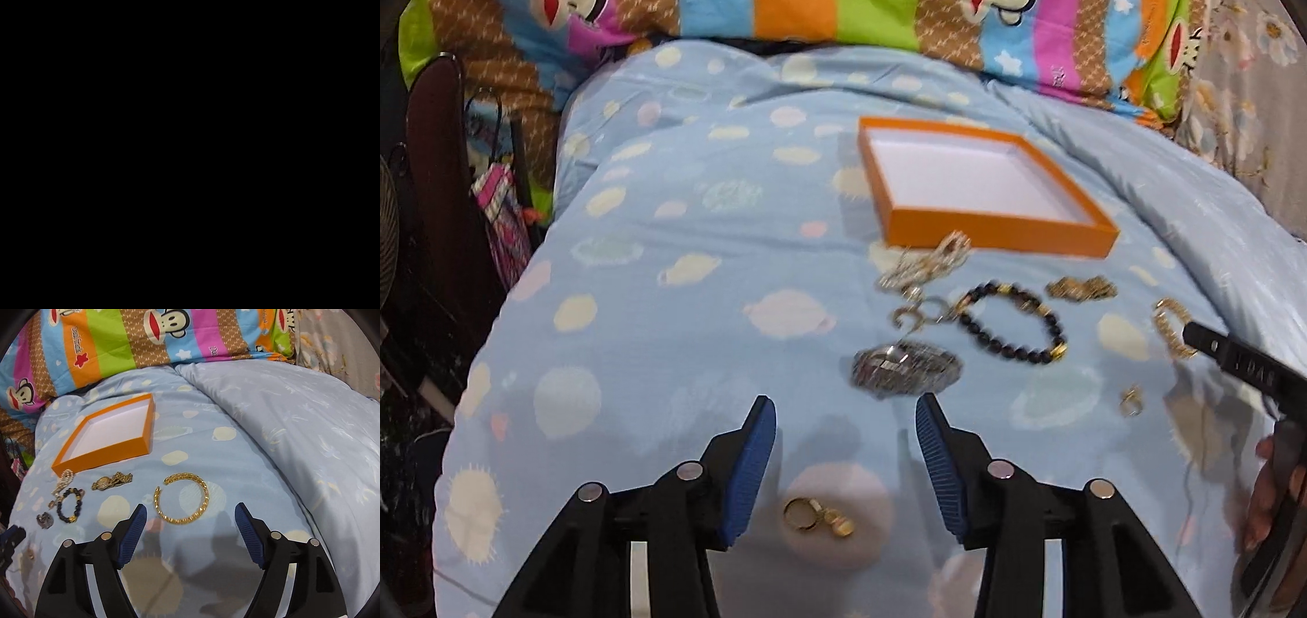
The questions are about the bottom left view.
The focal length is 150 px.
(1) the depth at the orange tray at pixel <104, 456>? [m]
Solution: Its depth is about 0.195 metres.
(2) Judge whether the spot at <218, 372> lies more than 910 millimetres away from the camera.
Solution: No.
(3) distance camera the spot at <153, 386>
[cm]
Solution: Roughly 39.2 centimetres.
